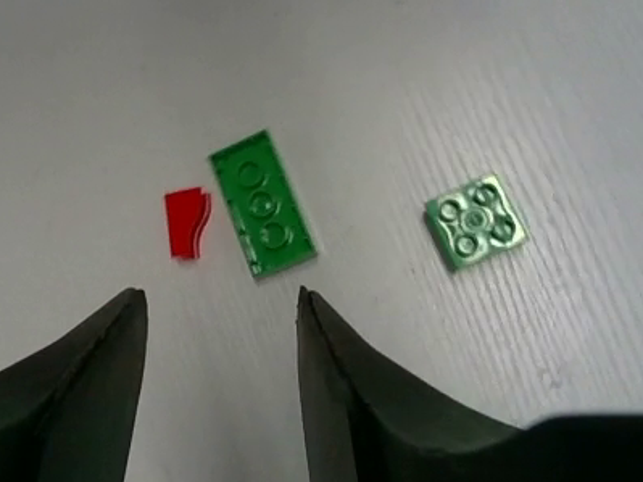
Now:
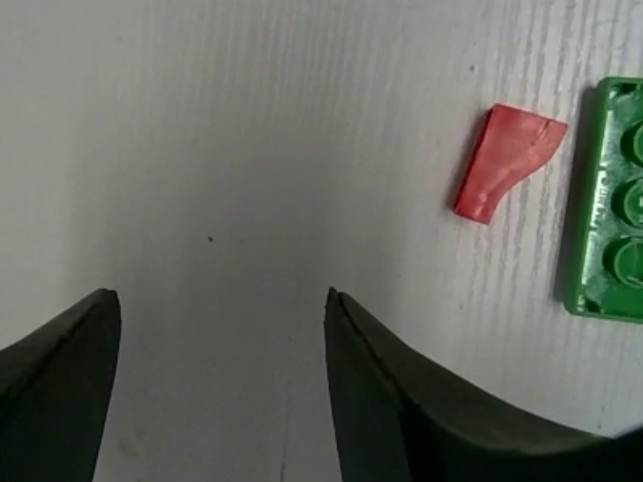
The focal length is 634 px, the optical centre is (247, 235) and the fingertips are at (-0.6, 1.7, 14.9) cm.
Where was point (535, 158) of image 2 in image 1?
[196, 211]
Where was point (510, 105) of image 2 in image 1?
[172, 191]
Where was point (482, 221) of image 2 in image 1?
[197, 257]
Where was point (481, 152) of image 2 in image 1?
[172, 220]
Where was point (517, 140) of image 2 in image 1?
[187, 207]
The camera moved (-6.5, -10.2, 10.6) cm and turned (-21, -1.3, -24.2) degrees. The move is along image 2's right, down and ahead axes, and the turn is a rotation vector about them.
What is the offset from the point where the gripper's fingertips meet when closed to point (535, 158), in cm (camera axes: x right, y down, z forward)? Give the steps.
In image 1: (196, 211)
Lens distortion: small
Without the rotation = (196, 211) rotated by (21, 1.3, 24.2) degrees = (274, -47)
Shift in x = 274 - 535 = -261 px
Pixels from centre = 274 - 247 = 27 px
Depth = (focal length * move right - pixels from centre * move ahead) / shift = (634 * (-6.5) - 27 * 10.6) / (-261) = (-4121 - 286.2) / (-261) = -4407.2 / (-261) = 16.9 cm
Right of the camera = (x - centre x) * depth / focal length = (535 - 247) * 16.9 / 634 = 7.7 cm
Down from the camera = (y - centre y) * depth / focal length = (158 - 235) * 16.9 / 634 = -2.1 cm
Offset = (right, down, depth) - fingertips = (7.7, -2.1, 16.9) - (-0.6, 1.7, 14.9) = (8.3, -3.8, 2.0) cm
Between the fingers? no
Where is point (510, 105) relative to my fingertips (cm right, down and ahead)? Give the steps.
In image 1: (172, 191)
Lens distortion: small
Without the rotation = (172, 191) rotated by (21, 1.3, 24.2) degrees = (259, -81)
Shift in x = 259 - 510 = -251 px
Pixels from centre = 259 - 247 = 12 px
Depth = (focal length * move right - pixels from centre * move ahead) / shift = (634 * (-6.5) - 12 * 10.6) / (-251) = (-4121 - 127.2) / (-251) = -4248.2 / (-251) = 16.9 cm
Right of the camera = (x - centre x) * depth / focal length = (510 - 247) * 16.9 / 634 = 7.0 cm
Down from the camera = (y - centre y) * depth / focal length = (105 - 235) * 16.9 / 634 = -3.5 cm
Offset = (right, down, depth) - fingertips = (7.0, -3.5, 16.9) - (-0.6, 1.7, 14.9) = (7.6, -5.2, 2.0) cm
Between the fingers? no
